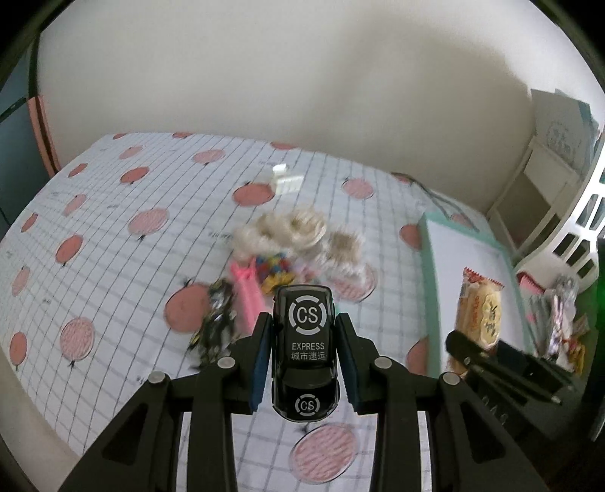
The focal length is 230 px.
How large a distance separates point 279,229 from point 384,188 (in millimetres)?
286

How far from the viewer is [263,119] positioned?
53.5 centimetres

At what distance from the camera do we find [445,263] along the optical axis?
0.332 meters

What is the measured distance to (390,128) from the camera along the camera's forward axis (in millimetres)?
473

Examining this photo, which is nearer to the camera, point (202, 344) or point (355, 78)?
point (202, 344)

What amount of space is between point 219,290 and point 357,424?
0.201 meters

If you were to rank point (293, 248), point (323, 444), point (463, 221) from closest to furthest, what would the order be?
point (323, 444) → point (293, 248) → point (463, 221)

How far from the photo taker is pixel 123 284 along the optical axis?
23.4 cm

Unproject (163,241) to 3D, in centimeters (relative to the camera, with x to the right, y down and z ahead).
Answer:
(-19.3, -2.4, 28.4)

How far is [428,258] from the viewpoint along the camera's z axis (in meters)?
0.319

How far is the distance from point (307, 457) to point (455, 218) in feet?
1.682

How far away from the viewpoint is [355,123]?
490 mm

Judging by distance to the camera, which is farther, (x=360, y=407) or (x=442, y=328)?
(x=442, y=328)

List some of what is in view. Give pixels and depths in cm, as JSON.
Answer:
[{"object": "black toy car", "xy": [305, 350], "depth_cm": 9.7}, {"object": "bench", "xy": [114, 242], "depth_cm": 26.8}]

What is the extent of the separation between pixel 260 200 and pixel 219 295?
187 mm

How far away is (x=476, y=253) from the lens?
364 millimetres

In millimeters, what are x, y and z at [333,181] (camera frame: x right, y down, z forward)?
(61, -148, 424)

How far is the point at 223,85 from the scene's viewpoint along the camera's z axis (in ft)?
1.544
